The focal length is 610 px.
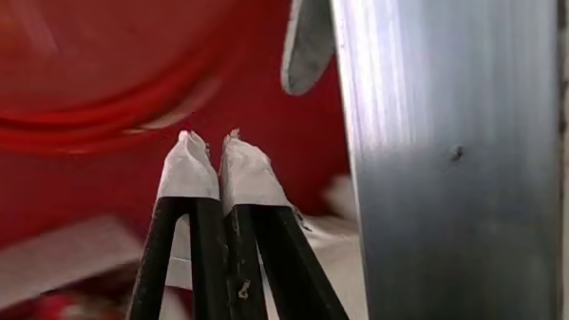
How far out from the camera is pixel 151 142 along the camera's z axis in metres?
0.656

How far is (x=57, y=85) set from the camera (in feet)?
1.567

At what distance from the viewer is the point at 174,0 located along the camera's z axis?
19.68 inches

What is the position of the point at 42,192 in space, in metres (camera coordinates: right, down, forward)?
(-0.249, 0.033, 0.604)

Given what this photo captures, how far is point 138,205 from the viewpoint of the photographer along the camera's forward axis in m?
0.660

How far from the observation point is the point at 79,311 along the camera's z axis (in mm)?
582

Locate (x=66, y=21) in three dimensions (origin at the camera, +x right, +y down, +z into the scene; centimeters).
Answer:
(-17.2, -11.0, 46.9)

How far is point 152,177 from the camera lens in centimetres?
65.5

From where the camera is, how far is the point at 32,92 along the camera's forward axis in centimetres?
47.0

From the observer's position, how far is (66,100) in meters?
0.485

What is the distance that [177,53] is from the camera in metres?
0.513
